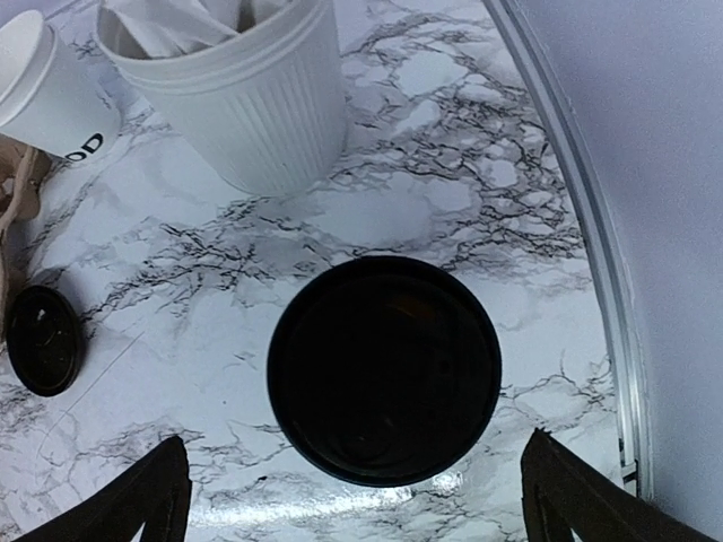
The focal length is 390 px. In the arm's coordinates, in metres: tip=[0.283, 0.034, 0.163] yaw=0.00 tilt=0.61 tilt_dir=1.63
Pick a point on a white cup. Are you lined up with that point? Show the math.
White cup: at (57, 112)
Where the gripper would land if lowered vertically: (359, 431)
Offset right in the image ~ -0.208 m
Offset up in the image ~ 0.176 m
Image right, in the arm's axes = (cos(yaw), sin(yaw)) = (cos(0.00), sin(0.00)) = (1.000, 0.000)
Image up, in the arm's axes = (-sin(yaw), cos(yaw)) = (0.000, 1.000)
Move = offset right * image right + offset up * image up = -0.208 * (1.000, 0.000) + 0.176 * (0.000, 1.000) = (-0.208, 0.176) m
Target = tip + move = (0.283, 0.034) + (-0.208, 0.176) = (0.075, 0.210) m
Distance to move = sqrt((-0.208)**2 + 0.176**2) = 0.272 m
Lined up (within 0.02 m)? 0.272 >= 0.02, so no
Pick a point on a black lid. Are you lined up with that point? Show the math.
Black lid: at (43, 328)
Where the gripper would land if lowered vertically: (359, 431)
Offset right in the image ~ -0.269 m
Offset up in the image ~ 0.028 m
Image right, in the arm's axes = (cos(yaw), sin(yaw)) = (cos(0.00), sin(0.00)) = (1.000, 0.000)
Image up, in the arm's axes = (-sin(yaw), cos(yaw)) = (0.000, 1.000)
Move = offset right * image right + offset up * image up = -0.269 * (1.000, 0.000) + 0.028 * (0.000, 1.000) = (-0.269, 0.028) m
Target = tip + move = (0.283, 0.034) + (-0.269, 0.028) = (0.014, 0.062) m
Distance to move = sqrt((-0.269)**2 + 0.028**2) = 0.270 m
Lined up (within 0.02 m)? 0.270 >= 0.02, so no
